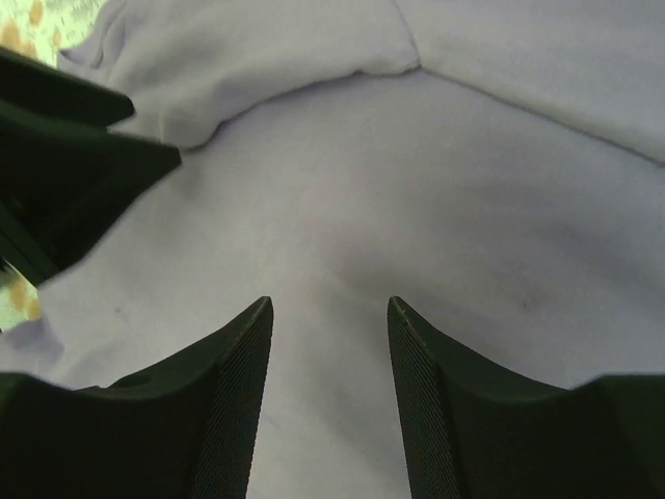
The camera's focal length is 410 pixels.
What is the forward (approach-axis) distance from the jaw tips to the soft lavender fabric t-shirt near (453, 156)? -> 5.2 centimetres
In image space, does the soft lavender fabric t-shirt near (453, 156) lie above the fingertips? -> Yes
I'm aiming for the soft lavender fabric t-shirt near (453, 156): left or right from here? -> Right
